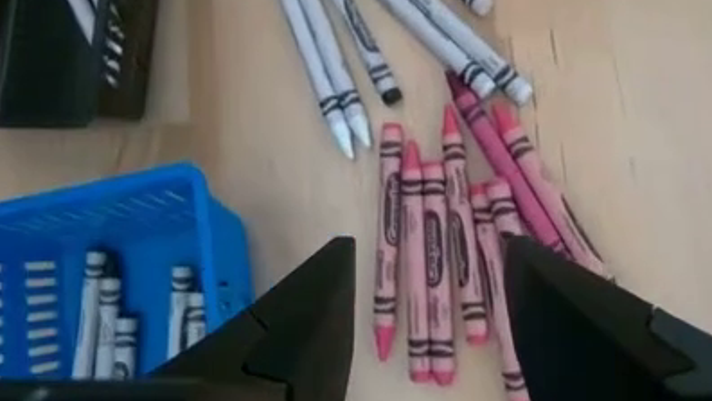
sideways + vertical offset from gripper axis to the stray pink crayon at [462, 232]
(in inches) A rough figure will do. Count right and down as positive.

1, 2

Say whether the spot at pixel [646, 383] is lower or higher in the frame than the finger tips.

Lower.

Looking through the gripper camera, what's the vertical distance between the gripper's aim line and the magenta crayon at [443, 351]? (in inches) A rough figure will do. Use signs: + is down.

3

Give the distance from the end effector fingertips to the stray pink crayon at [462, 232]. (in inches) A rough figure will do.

4

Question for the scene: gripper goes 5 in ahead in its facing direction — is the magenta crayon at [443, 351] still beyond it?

No.

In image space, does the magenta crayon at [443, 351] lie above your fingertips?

No.

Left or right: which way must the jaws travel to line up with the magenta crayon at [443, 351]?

right

